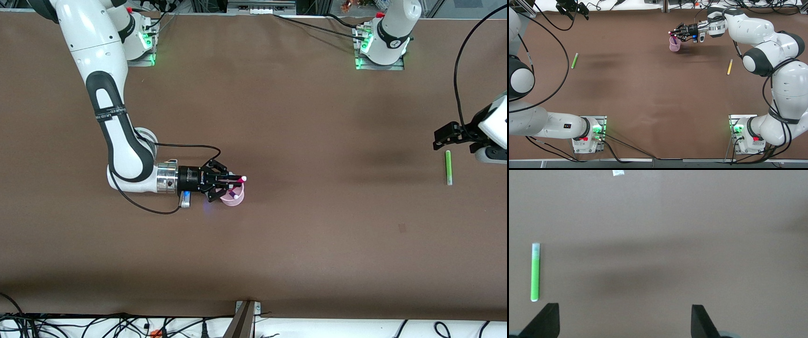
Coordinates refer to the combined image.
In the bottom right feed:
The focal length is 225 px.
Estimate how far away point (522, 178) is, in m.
0.47
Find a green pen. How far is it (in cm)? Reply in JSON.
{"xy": [535, 273], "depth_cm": 49.5}
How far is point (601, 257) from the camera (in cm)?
50.0
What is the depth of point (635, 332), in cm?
52.5
